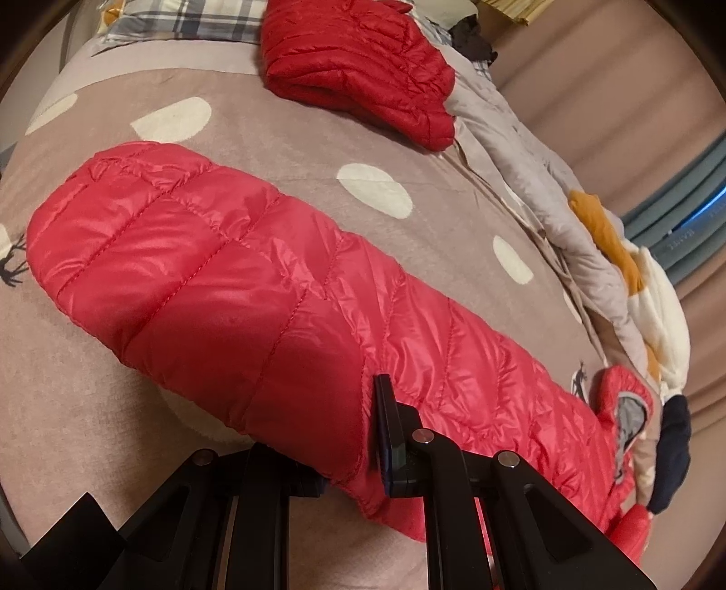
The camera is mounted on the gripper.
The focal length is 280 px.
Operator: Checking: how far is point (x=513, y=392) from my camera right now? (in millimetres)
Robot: 155mm.
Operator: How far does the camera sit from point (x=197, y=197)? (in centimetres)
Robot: 10.1cm.
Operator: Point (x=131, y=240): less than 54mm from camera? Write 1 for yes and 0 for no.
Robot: 0
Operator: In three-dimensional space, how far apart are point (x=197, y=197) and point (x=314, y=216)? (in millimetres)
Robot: 60mm.
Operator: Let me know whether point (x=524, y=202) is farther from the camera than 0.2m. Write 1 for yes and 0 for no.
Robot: 1
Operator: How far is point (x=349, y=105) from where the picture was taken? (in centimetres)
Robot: 24.0cm.
